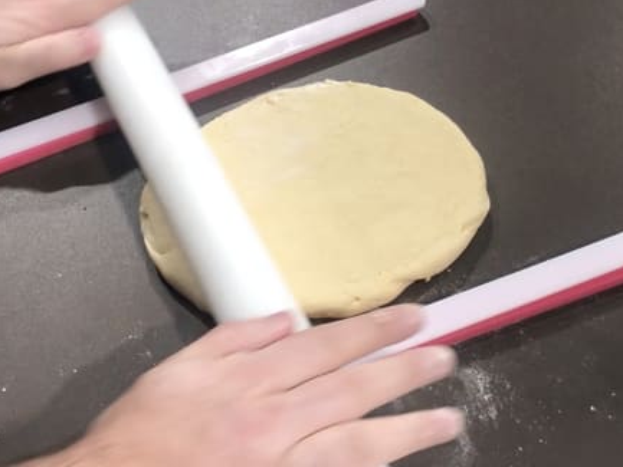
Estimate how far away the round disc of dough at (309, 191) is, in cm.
86.7
